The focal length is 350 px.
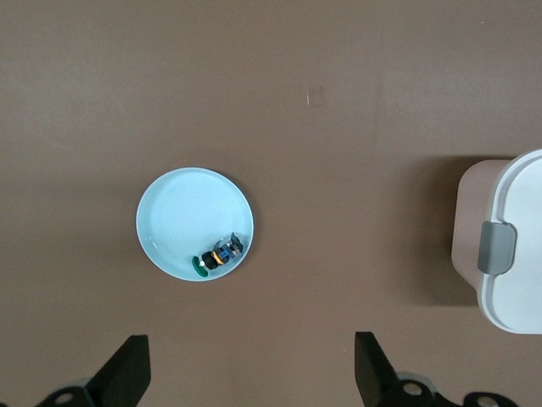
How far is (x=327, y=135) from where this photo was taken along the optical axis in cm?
53.7

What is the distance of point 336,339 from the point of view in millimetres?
601

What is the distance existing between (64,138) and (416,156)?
1.802 ft

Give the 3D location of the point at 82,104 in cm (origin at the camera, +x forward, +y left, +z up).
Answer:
(53.5, 28.8, 15.2)

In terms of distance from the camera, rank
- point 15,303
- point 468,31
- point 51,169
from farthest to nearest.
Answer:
1. point 15,303
2. point 51,169
3. point 468,31

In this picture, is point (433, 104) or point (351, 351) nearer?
point (433, 104)

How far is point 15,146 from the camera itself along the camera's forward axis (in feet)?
1.802

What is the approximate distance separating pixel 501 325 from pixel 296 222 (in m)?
0.306

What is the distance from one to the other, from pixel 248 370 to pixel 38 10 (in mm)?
658

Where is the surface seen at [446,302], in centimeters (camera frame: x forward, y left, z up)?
(58.5, -29.9, -17.0)

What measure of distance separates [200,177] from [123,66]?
0.200 m

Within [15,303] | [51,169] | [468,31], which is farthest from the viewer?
[15,303]

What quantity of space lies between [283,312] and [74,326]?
0.365 meters

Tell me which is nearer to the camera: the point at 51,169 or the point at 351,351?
the point at 51,169

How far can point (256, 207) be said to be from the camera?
0.561 meters

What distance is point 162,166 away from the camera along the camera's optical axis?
55.1 centimetres

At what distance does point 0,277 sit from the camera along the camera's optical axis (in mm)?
591

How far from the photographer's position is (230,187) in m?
0.547

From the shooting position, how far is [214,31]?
512 mm

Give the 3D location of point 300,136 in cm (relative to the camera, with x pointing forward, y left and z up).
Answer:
(53.8, -4.5, 10.3)

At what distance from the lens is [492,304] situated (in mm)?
405

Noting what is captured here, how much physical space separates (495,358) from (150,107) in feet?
2.364
